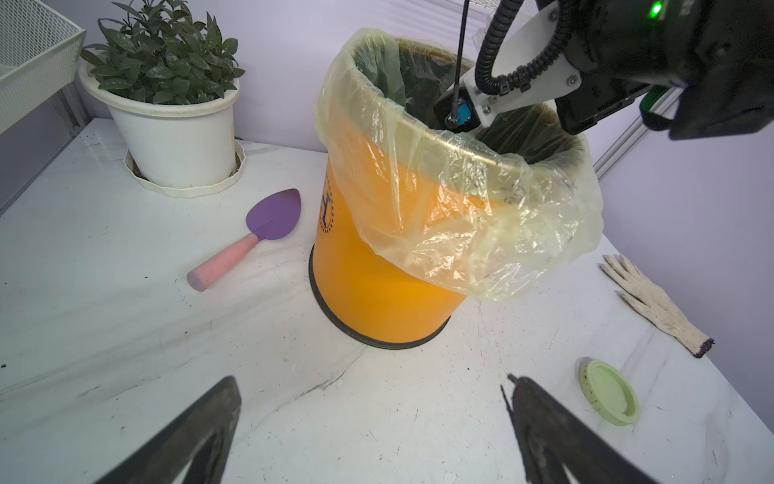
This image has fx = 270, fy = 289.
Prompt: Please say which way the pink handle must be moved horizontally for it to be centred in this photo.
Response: right

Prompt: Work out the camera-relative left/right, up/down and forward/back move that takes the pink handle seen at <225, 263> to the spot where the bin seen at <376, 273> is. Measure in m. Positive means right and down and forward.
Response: [0.189, 0.002, -0.077]

